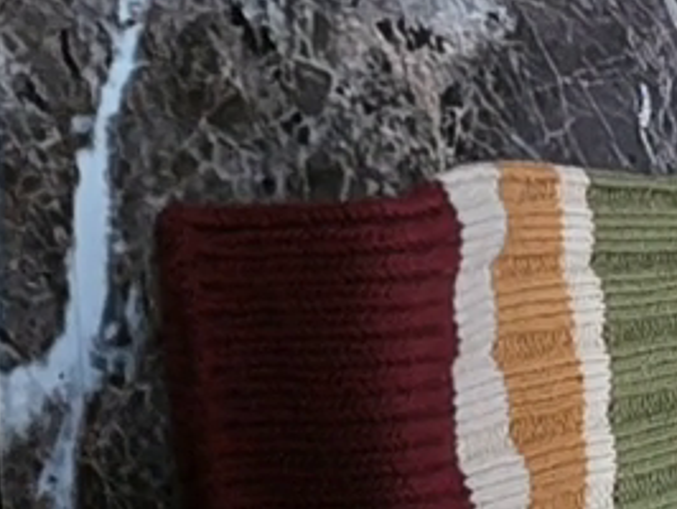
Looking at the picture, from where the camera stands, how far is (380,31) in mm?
131

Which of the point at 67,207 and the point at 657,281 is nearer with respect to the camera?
the point at 67,207

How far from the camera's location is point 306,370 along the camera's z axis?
4.30 inches

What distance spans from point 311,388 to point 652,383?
61 mm

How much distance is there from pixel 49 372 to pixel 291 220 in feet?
0.119

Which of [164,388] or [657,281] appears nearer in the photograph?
[164,388]

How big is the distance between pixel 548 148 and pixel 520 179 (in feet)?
0.052

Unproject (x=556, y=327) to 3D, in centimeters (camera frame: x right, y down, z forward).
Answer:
(3.3, 1.1, 12.9)

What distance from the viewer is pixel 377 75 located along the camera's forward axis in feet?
0.425

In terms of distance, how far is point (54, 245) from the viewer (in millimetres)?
105

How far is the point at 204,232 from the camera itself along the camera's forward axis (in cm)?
11.0

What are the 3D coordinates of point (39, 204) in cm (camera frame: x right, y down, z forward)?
(-3.8, -0.6, 10.5)

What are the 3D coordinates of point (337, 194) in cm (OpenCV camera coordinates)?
(0.0, -0.8, 12.3)

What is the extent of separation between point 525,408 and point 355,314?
3.2 centimetres

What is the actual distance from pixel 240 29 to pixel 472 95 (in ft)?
0.128

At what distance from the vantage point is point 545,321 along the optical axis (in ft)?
0.419

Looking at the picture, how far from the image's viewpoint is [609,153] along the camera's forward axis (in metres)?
0.147

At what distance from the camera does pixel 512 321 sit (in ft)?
0.410

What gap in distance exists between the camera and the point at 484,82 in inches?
5.42

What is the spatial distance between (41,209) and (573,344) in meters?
0.080
